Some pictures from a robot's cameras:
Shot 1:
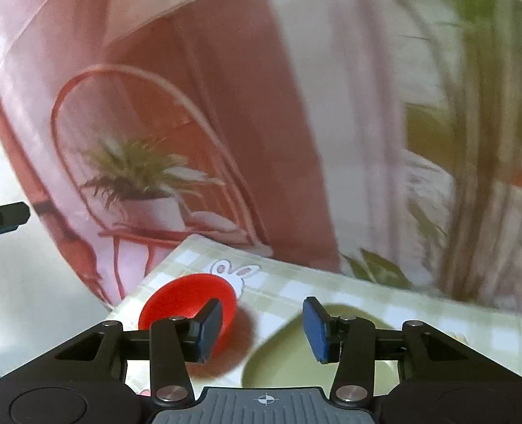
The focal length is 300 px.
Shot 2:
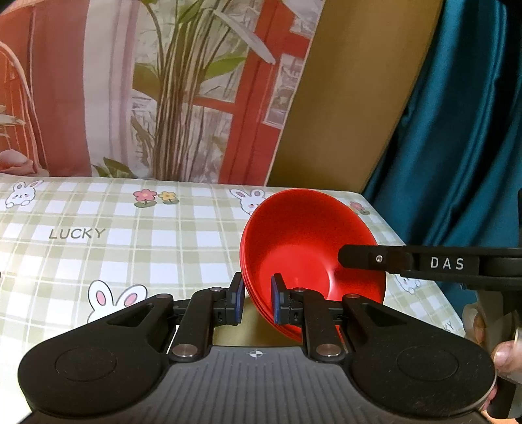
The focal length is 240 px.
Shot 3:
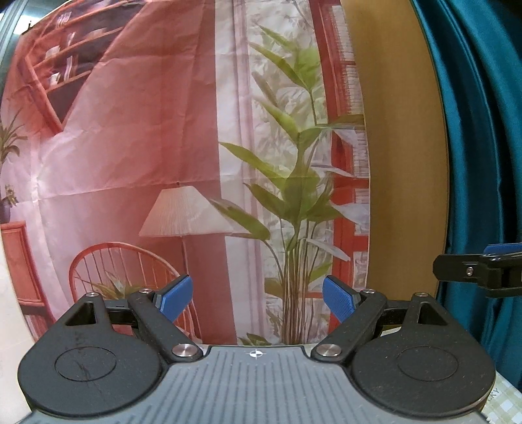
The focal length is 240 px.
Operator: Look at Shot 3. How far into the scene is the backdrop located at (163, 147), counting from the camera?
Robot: The backdrop located at (163, 147) sits about 53.3 cm away.
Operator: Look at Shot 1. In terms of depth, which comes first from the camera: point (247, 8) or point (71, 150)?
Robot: The nearer one is point (247, 8).
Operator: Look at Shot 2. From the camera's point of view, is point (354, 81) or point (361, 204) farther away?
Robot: Farther: point (361, 204)
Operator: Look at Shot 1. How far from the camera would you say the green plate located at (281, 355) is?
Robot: Maybe 27.6 cm.
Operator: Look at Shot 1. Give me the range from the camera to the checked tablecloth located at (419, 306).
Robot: About 30.1 cm from the camera.
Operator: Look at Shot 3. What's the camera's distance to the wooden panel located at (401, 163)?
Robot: Estimated at 61.1 cm.
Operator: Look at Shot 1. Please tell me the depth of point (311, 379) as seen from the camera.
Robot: Depth: 25.6 cm.
